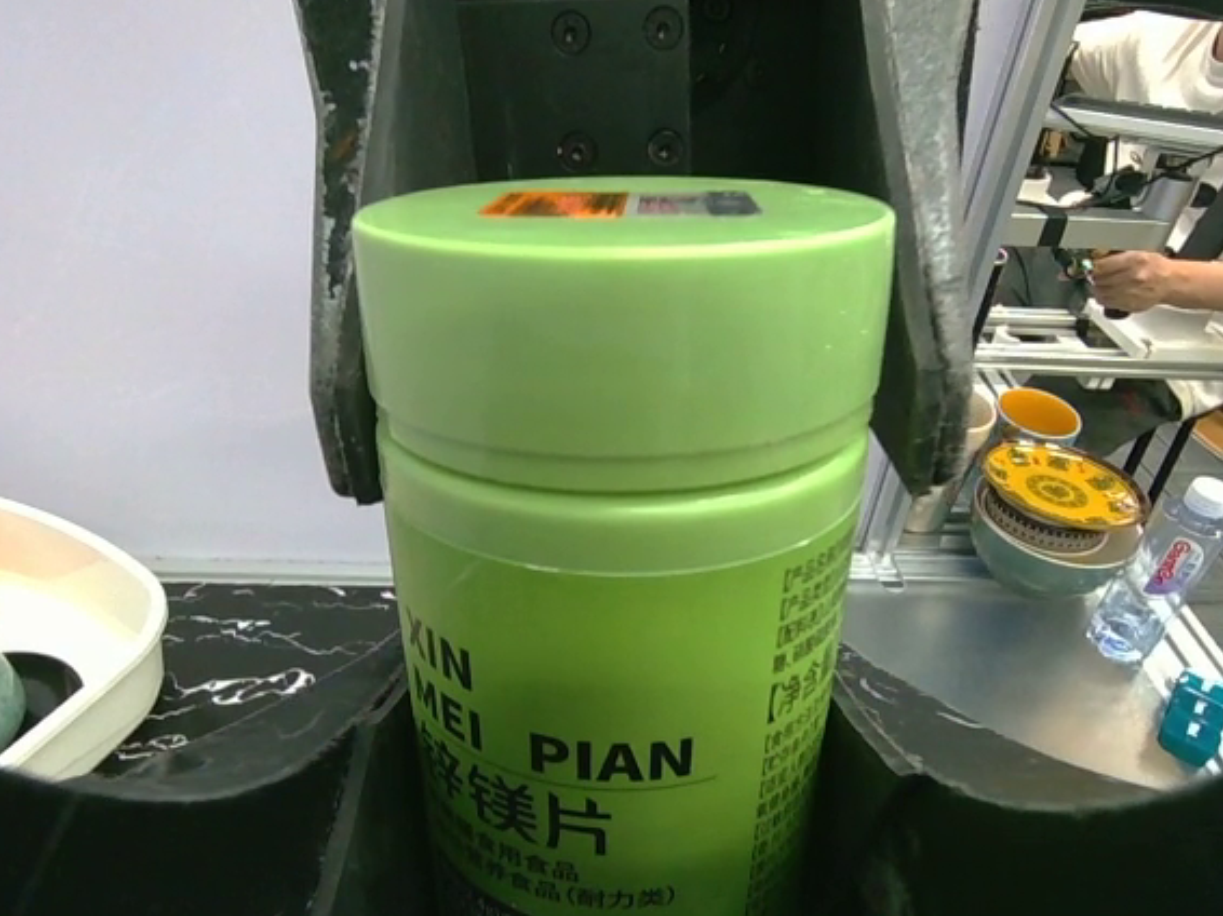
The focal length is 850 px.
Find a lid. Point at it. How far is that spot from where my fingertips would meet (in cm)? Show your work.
Where the fingertips would meet: at (618, 616), depth: about 14.9 cm
Lid: at (575, 335), depth: about 6.2 cm
Ahead = object depth - fingertip depth = 6.2 - 14.9 = -8.7 cm
Right of the fingertips: about -0.2 cm
Down from the fingertips: about -3.2 cm
Straight-line distance = sqrt(ahead^2 + right^2 + down^2) = sqrt((-8.7)^2 + (-0.2)^2 + (-3.2)^2) = 9.3 cm
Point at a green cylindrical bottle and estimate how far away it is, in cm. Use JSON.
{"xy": [623, 370], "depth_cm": 6.3}
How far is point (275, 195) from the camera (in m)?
0.627
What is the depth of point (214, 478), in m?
0.780
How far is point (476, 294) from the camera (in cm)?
6.3
